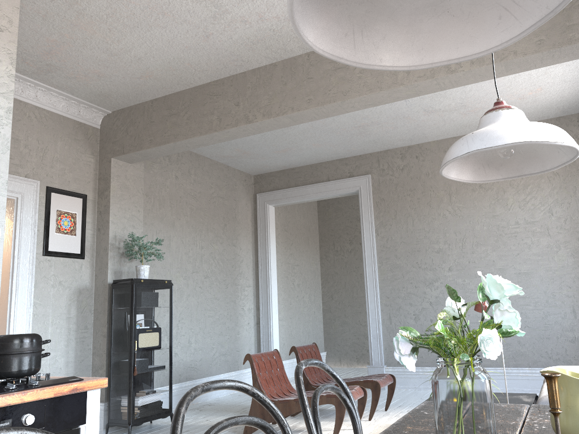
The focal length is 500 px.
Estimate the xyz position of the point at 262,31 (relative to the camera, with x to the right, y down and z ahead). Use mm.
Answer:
(-396, -1495, 4042)

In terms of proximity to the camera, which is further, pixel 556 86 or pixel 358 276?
pixel 358 276

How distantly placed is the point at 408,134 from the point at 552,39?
314 centimetres

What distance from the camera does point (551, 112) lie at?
607 cm

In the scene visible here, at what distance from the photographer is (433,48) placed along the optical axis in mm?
823

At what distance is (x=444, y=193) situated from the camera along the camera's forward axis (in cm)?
673

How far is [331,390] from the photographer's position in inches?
63.8

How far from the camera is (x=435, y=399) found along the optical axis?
1.13 meters

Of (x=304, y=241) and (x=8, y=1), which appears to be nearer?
(x=8, y=1)

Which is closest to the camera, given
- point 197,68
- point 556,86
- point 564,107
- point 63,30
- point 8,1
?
point 8,1

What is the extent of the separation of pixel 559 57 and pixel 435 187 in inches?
130

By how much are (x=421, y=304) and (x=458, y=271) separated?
651mm

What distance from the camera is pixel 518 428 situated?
4.48 feet

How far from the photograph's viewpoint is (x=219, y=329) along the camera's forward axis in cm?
691

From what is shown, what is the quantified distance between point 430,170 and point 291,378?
4.06 m

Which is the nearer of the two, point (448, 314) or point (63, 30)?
point (448, 314)

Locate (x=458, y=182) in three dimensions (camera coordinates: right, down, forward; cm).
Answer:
(196, -46, 667)

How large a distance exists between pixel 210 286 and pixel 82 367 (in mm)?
2166

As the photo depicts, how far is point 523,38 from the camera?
3567mm

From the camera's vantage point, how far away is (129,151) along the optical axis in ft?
17.2

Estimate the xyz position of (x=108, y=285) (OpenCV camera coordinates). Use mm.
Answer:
(-2059, 699, 5098)

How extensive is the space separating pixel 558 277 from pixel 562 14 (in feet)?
11.5

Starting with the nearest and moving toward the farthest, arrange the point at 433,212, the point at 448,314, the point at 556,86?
the point at 448,314 < the point at 556,86 < the point at 433,212
